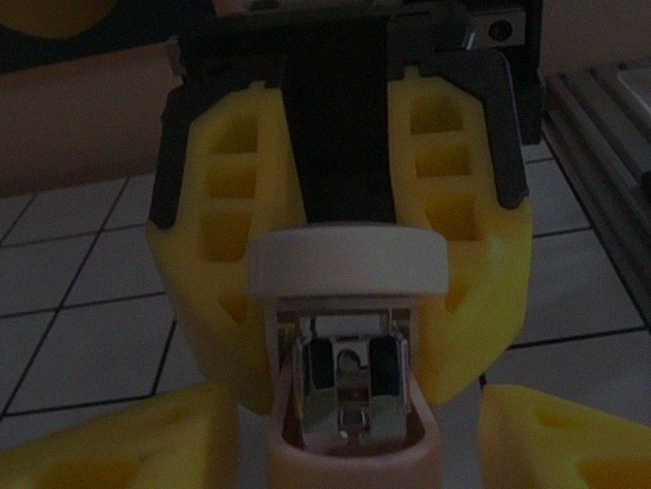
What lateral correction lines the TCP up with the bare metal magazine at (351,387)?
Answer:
left by 0.1 centimeters
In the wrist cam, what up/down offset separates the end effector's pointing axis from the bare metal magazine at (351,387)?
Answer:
up by 1.1 centimeters
